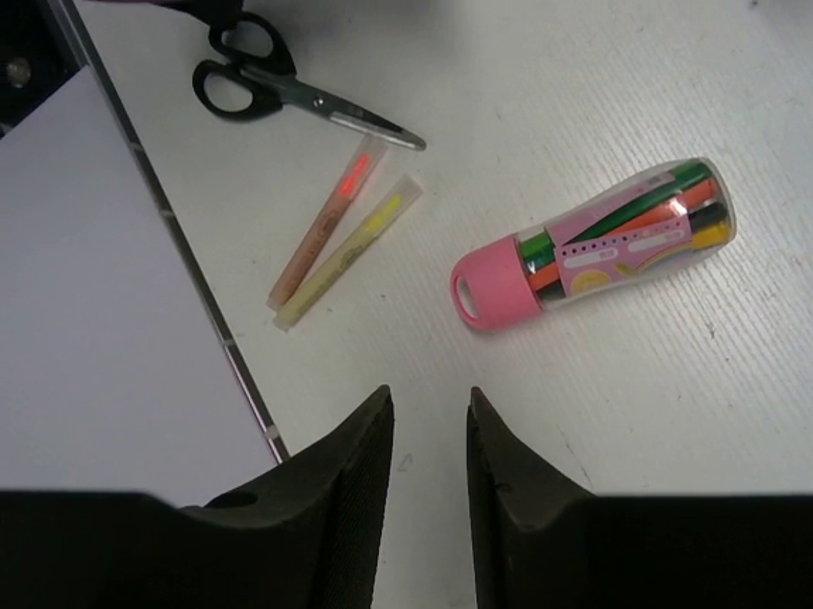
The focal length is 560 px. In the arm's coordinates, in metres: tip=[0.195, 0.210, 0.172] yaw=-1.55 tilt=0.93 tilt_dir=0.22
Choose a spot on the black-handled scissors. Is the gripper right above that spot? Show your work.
Black-handled scissors: pixel (265, 75)
Where the gripper would land: (515, 372)
Gap right in the picture ~ -0.151 m
Gap up in the picture ~ 0.177 m
Picture right, in the arm's axes = (cos(yaw), sin(yaw)) = (cos(-1.55), sin(-1.55)) = (0.021, -1.000)
Picture up, in the arm's axes = (-sin(yaw), cos(yaw)) = (1.000, 0.021)
Move = gap right * picture right + gap up * picture up = -0.151 * (0.021, -1.000) + 0.177 * (1.000, 0.021) = (0.174, 0.155) m
New position = tip + move = (0.195, 0.210) + (0.174, 0.155) = (0.369, 0.365) m
Length of the move = sqrt(0.174**2 + 0.155**2) = 0.233 m
Lined up (within 0.02 m)? 0.233 >= 0.02, so no
